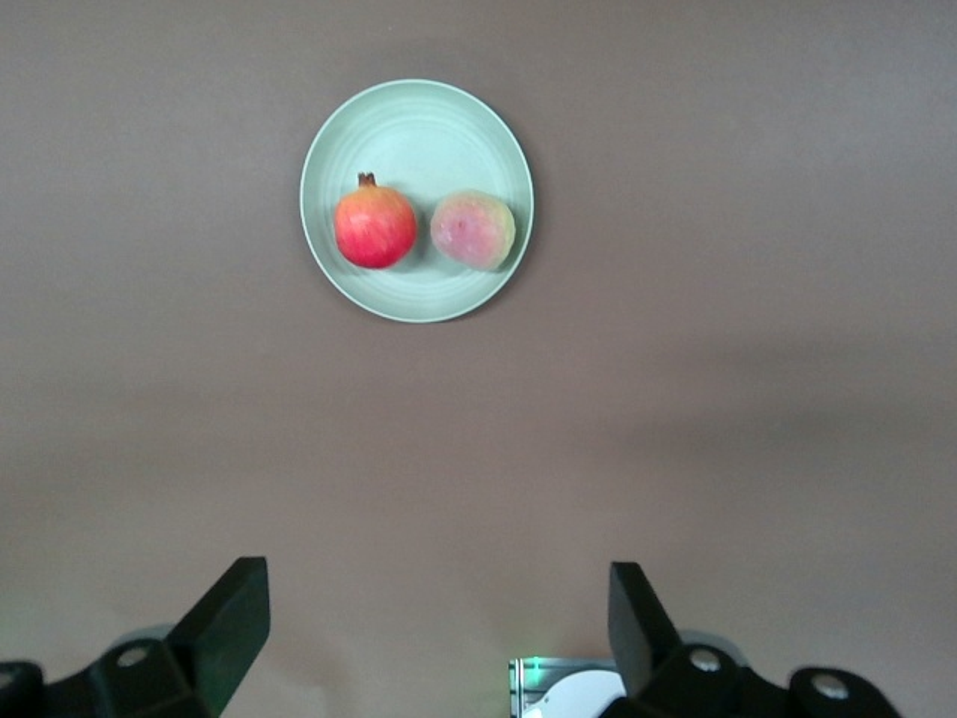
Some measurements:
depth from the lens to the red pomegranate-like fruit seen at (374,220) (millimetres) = 518
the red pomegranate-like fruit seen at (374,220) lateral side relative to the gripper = left
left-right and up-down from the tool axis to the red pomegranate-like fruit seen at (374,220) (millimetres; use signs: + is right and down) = [-82, -144]
